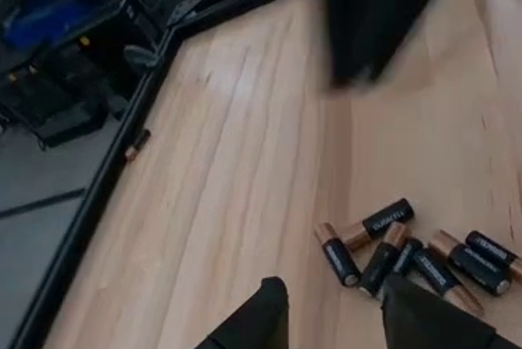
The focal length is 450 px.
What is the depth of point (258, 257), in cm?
33.5
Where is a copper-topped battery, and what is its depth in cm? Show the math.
Location: (357, 235)
Endpoints: (344, 241), (411, 208)
Apparent size = √((411 − 344)² + (241 − 208)²) = 75 px
Actual size ≈ 4.8 cm
Depth = focal length × actual size ÷ apparent size = 450 × 4.8 ÷ 75 = 28.8 cm
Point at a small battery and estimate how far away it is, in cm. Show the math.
Location: (486, 273)
Endpoints: (432, 237), (508, 288)
Apparent size = √((508 − 432)² + (288 − 237)²) = 92 px
Actual size ≈ 5.0 cm
Depth = focal length × actual size ÷ apparent size = 450 × 5.0 ÷ 92 = 24.5 cm
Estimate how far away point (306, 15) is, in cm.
52.8
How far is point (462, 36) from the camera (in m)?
0.377
